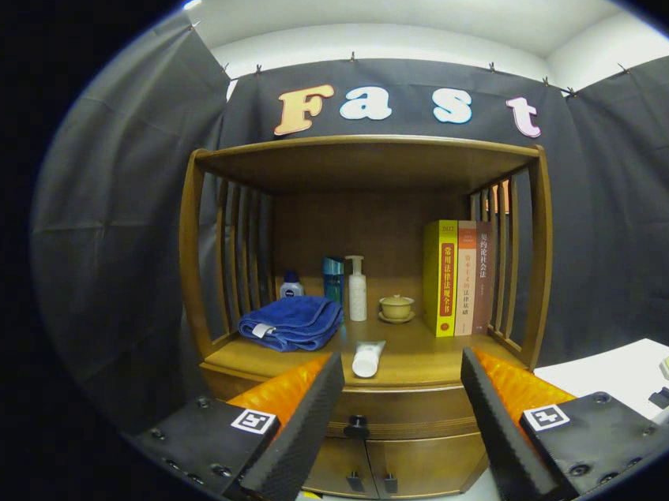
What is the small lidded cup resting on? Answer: The small lidded cup is resting on a saucer.
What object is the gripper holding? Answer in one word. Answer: nothing
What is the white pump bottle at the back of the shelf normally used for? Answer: dispensing liquid
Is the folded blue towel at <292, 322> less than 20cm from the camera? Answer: Nope.
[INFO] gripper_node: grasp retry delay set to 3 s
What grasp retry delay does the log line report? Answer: 3 s
